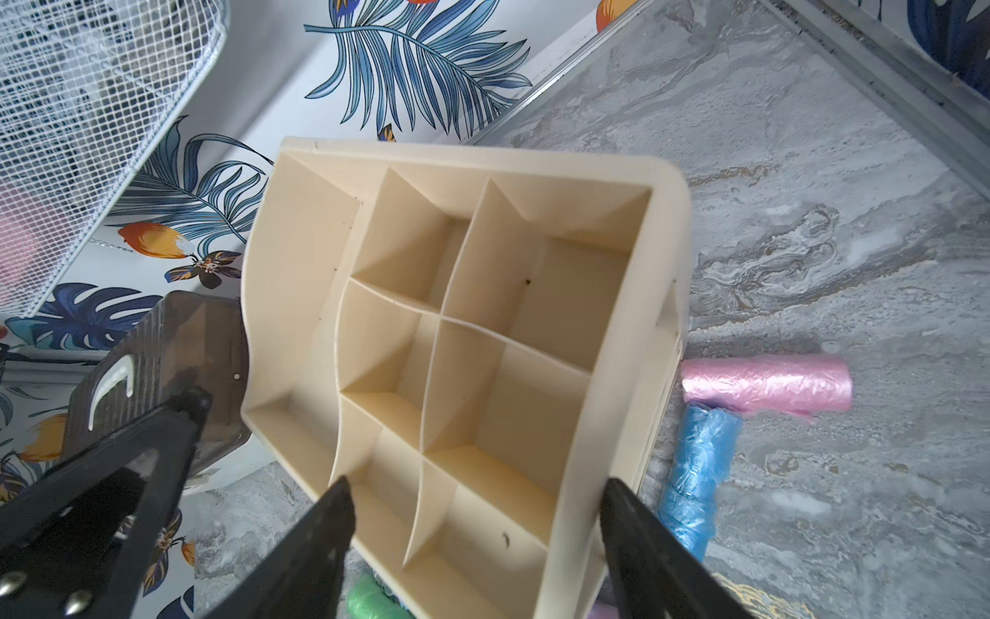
sideways alignment to the pink roll seen at (799, 385) (cm) ... 23.3 right
the beige organizer seen at (465, 287) alignment move from the gripper axis (cm) ... 0.6 left, then 3.6 up
range to the blue roll seen at (709, 428) from gripper tips (cm) ... 25.4
